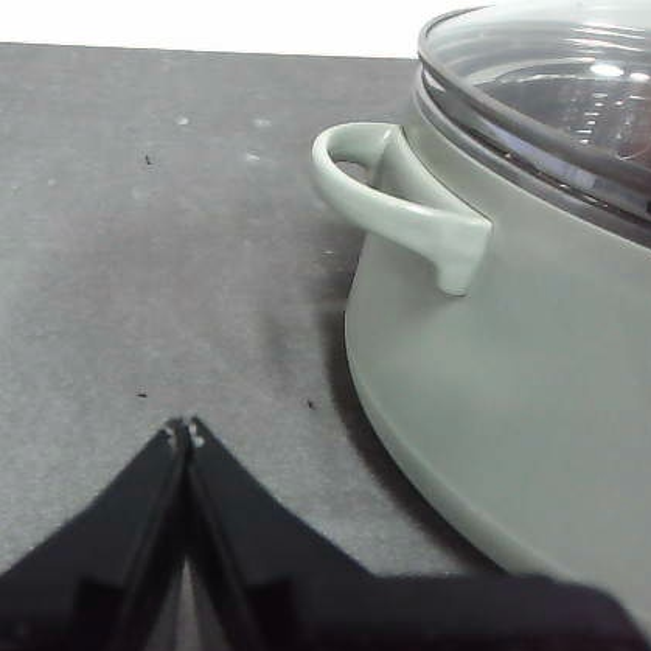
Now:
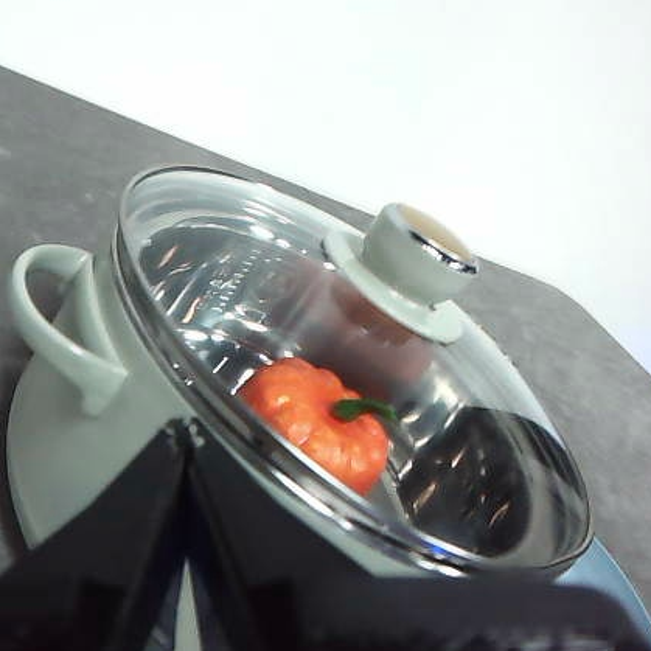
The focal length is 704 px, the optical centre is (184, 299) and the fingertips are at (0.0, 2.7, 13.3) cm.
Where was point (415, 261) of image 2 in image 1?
out of view
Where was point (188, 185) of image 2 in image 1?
[494, 30]
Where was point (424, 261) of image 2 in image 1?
out of view
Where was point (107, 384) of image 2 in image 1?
[468, 243]
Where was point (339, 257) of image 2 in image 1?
out of view
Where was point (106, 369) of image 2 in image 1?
[461, 223]
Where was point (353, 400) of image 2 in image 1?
out of view
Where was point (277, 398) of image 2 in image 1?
out of view
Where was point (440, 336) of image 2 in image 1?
out of view
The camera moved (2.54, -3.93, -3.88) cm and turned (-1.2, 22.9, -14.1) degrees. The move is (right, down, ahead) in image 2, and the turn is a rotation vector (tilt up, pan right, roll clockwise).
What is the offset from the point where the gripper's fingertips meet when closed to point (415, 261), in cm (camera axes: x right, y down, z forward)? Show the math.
Same point in image 1: out of view, so can't triangulate
Estimated depth ≈ 27.7 cm
Right of the camera = (x − centre x) × depth ÷ focal length = (415 − 184) × 27.7 ÷ 704 = 9.1 cm
Down from the camera = (y − centre y) × depth ÷ focal length = (261 − 299) × 27.7 ÷ 704 = -1.5 cm
From the fingertips = (right, down, depth) − fingertips = (9.1, -1.5, 27.7) − (0.0, 2.7, 13.3) = (9.1, -4.2, 14.4) cm
Is that point where the fingertips would close? no
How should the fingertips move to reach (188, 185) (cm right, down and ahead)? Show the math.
Same point in image 1: (494, 30)
Lens distortion: small
With the camera's turn undone = (494, 30) rotated by (1.2, -22.9, 14.1) degrees = (249, 84)
Disparity in y = 84 − 185 = -101 px
Pixels from centre = 84 − 299 = -215 px
Depth = (focal length × move down − pixels from centre × move ahead) ÷ disparity = (704 × (-3.93) − (-215) × (-3.88)) ÷ (-101) = (-2766.72 − 834.2) ÷ (-101) = -3600.92 ÷ (-101) = 35.7 cm
Right of the camera = (x − centre x) × depth ÷ focal length = (188 − 184) × 35.7 ÷ 704 = 0.2 cm
Down from the camera = (y − centre y) × depth ÷ focal length = (185 − 299) × 35.7 ÷ 704 = -5.8 cm
From the fingertips = (right, down, depth) − fingertips = (0.2, -5.8, 35.7) − (0.0, 2.7, 13.3) = (0.2, -8.5, 22.4) cm
Is that point where the fingertips would close? no
